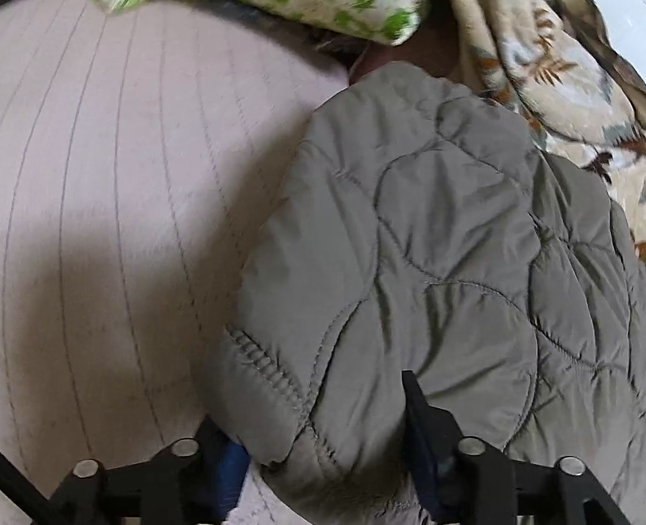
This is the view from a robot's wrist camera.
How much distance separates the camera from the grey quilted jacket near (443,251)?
~14.2 cm
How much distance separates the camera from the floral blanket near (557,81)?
~33.4 cm
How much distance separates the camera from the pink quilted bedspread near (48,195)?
~15.6 cm
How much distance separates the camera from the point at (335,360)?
~10.2 cm
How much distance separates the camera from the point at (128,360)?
~13.8 cm
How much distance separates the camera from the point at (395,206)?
~15.0 cm
